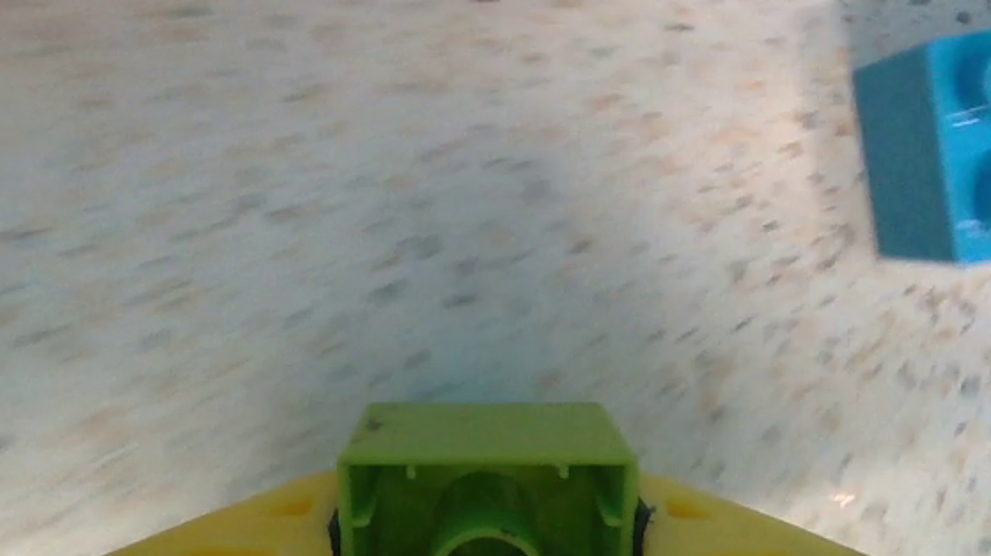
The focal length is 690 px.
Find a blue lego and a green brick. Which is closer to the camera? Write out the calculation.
Blue lego: at (952, 108), depth ≈ 9.3 cm
Green brick: at (488, 516), depth ≈ 7.3 cm
Compare the depths: 7.3 < 9.3
Closer: green brick
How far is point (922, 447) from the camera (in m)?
0.115
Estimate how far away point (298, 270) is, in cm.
11.1
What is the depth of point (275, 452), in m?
0.113
